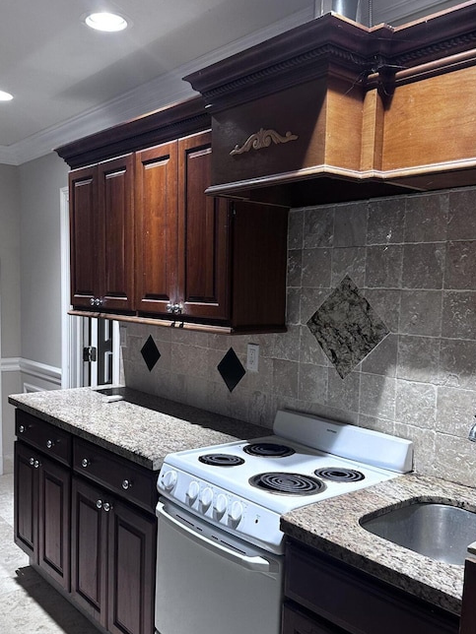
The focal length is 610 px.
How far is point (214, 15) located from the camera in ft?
7.89

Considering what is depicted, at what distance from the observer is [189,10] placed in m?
2.37

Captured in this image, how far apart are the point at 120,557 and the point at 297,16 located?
2.20m

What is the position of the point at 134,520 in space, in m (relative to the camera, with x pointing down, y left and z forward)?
(0.76, 0.38, 2.24)

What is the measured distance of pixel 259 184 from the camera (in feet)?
6.29

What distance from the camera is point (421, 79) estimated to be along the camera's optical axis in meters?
1.65

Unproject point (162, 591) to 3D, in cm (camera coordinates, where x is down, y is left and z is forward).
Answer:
(95, 26, 207)

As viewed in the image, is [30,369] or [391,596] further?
[30,369]

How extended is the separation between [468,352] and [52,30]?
2.08m

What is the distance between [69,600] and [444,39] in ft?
9.23

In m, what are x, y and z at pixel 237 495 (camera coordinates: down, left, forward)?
(0.53, 0.00, 1.79)

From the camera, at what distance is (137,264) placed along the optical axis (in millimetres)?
2835

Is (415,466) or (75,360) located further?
(75,360)

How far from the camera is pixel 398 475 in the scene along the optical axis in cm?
200

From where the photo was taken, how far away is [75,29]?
8.33ft

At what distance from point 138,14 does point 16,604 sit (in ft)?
8.95

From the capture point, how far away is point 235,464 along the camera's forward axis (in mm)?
2046

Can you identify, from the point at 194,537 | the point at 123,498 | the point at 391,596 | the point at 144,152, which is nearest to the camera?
the point at 391,596

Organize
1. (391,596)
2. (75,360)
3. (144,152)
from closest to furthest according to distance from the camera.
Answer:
(391,596), (144,152), (75,360)

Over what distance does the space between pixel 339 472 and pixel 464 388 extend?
492 mm

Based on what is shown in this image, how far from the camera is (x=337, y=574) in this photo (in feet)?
4.78

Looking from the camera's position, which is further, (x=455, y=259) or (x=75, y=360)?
(x=75, y=360)

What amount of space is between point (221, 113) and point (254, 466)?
1.21 metres
